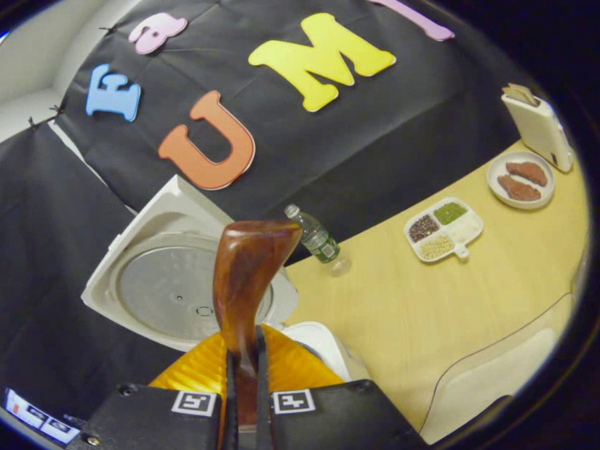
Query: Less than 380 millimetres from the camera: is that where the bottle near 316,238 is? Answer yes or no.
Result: no
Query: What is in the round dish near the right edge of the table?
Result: Two reddish-brown pieces that look like meat
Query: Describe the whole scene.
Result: A gripper holds a glossy brown handle-like object in front of a table with food dishes, a bottle and an open white appliance. Behind the table, large colourful letters are attached to a black cloth backdrop. The view is rounded and dark at the corners, as from a wide-angle lens.
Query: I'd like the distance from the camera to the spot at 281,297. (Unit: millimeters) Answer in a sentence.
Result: I'd say 200 millimetres.
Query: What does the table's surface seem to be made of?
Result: It seems to be made of light-coloured wood or a wood-look laminate.
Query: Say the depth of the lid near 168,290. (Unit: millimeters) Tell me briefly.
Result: Looks like 174 millimetres.
